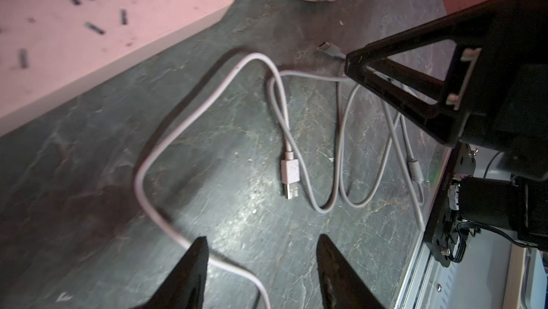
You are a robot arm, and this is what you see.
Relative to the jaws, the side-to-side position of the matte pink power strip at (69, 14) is 8.5 cm to the left.
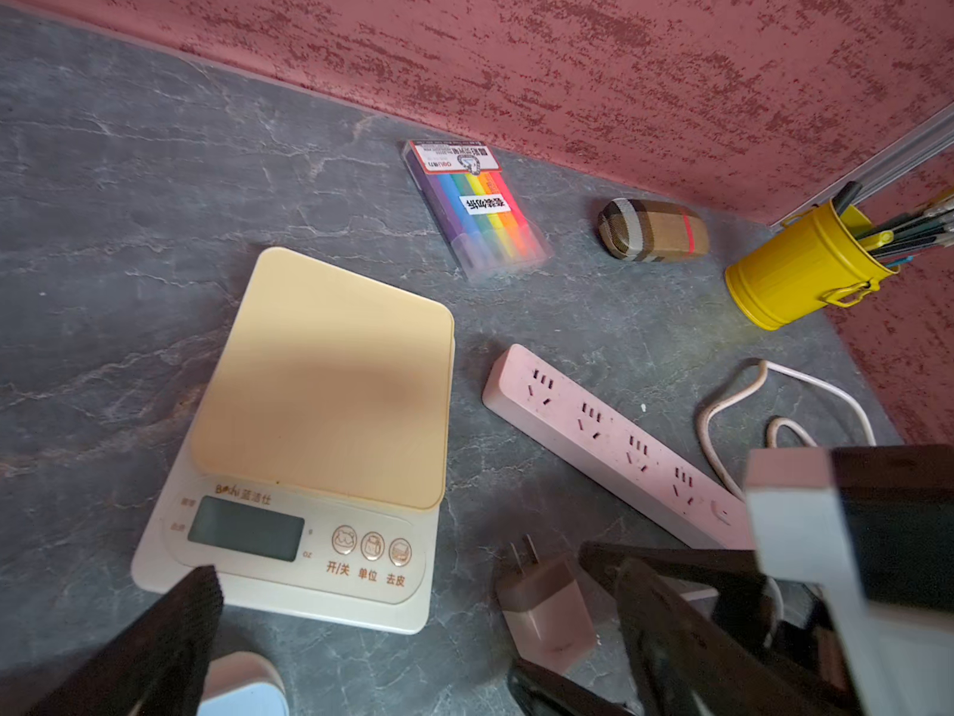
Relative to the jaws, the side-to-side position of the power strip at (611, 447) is 13.6 cm to the right.
